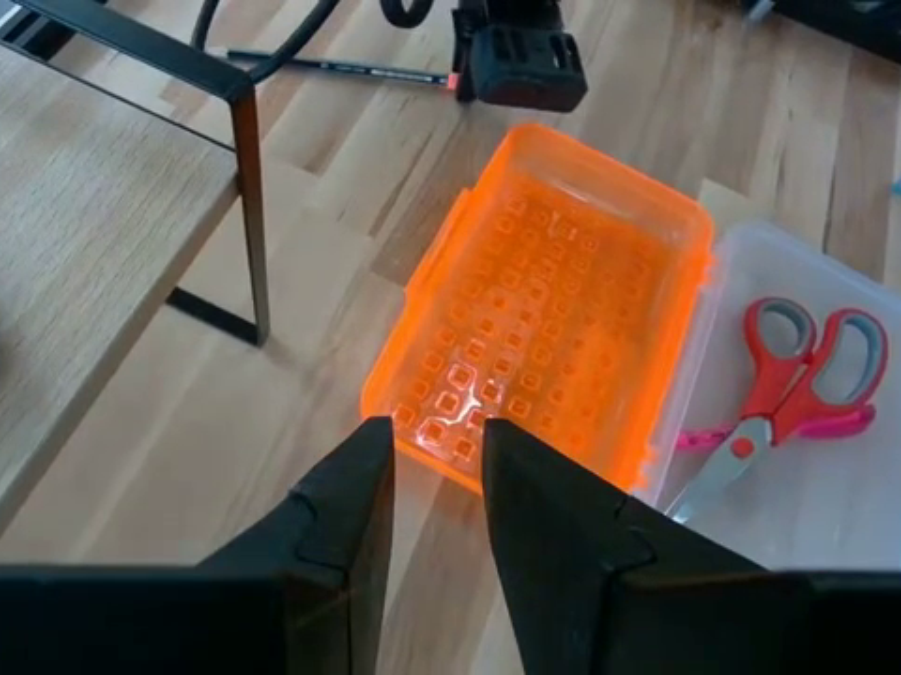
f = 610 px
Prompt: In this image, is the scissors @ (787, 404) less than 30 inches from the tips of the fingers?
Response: Yes.

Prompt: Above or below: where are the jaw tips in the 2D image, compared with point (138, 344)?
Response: Below.

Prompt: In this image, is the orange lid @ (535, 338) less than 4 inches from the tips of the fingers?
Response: No.

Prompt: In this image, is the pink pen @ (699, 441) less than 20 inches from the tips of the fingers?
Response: Yes.

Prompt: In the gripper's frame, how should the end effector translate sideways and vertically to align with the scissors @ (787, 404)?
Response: 8.0 inches to the right, 3.4 inches down.

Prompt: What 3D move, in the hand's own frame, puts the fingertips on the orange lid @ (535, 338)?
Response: 2.8 inches to the right, 2.3 inches down, 9.0 inches forward.

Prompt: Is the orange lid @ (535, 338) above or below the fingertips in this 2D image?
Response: Above.

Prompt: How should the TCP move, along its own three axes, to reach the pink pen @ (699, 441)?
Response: 6.0 inches to the right, 4.1 inches down, 7.4 inches forward.

